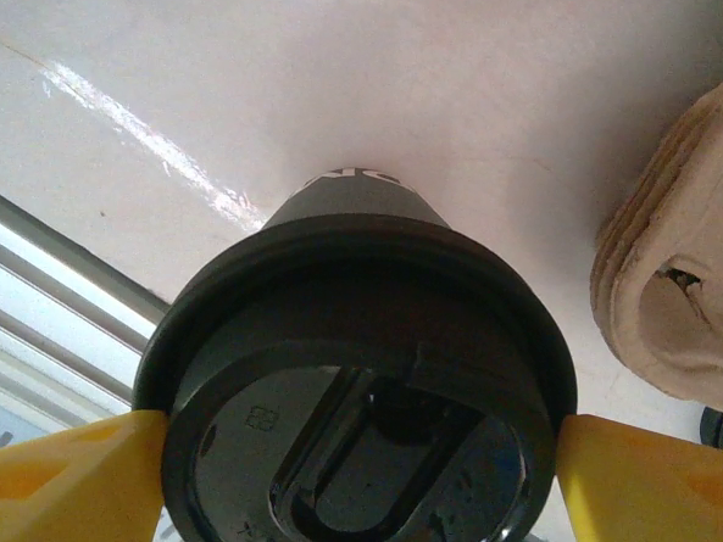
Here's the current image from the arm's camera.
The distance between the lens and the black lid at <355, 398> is 3.1 inches.
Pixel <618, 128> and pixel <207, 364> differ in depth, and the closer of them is pixel <207, 364>.
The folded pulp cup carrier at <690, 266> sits 7.0 inches from the camera.
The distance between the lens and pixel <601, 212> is 7.7 inches.
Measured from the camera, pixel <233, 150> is 7.2 inches away.
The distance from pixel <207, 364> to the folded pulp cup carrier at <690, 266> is 7.0 inches.
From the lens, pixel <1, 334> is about 8.5 inches away.
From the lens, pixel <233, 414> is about 3.1 inches away.
